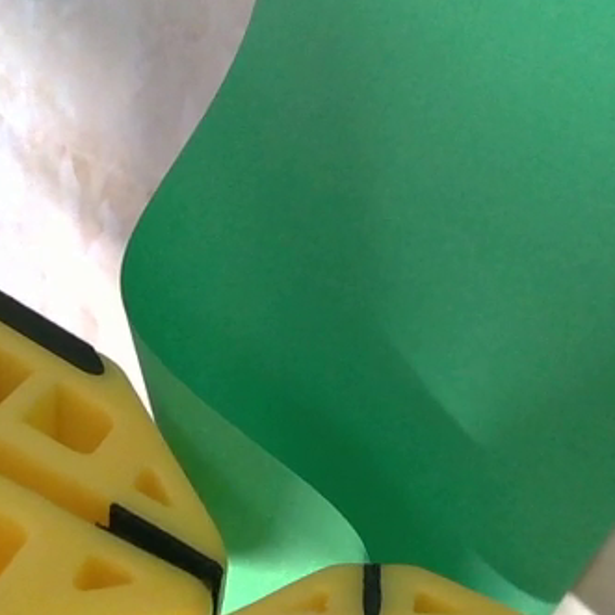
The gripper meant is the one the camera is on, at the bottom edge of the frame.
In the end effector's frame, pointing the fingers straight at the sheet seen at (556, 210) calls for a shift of 2.3 centimeters right and 4.6 centimeters up.
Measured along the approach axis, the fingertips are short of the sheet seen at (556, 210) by 1.9 centimeters.
